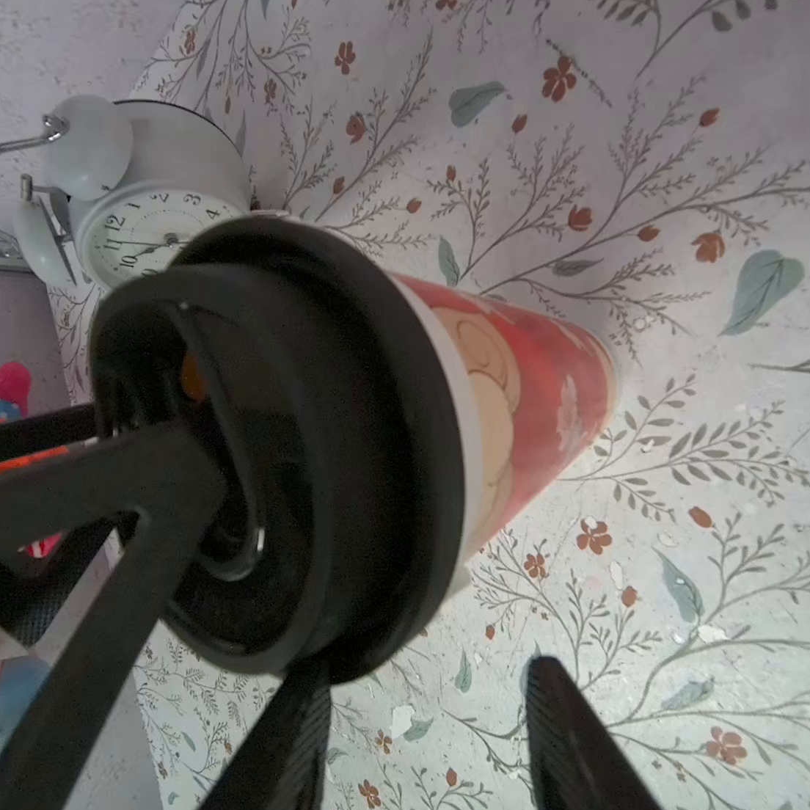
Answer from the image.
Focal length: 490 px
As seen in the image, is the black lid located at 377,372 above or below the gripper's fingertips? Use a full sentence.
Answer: In the image, the black lid located at 377,372 is above the gripper's fingertips.
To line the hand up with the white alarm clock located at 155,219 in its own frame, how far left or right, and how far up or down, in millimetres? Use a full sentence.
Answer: In the gripper frame, pointing the fingers straight at the white alarm clock located at 155,219 calls for a shift of 165 mm left and 50 mm up.
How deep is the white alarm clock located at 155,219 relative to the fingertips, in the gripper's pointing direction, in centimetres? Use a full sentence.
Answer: Along where the gripper points, the separation between its tips and the white alarm clock located at 155,219 is 24.4 cm.
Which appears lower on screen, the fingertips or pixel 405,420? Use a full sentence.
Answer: The fingertips are lower in the frame.
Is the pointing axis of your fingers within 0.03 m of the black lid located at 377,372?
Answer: no
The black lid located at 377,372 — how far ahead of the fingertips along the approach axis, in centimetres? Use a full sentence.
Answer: Along where the gripper points, the separation between its tips and the black lid located at 377,372 is 1.4 cm.
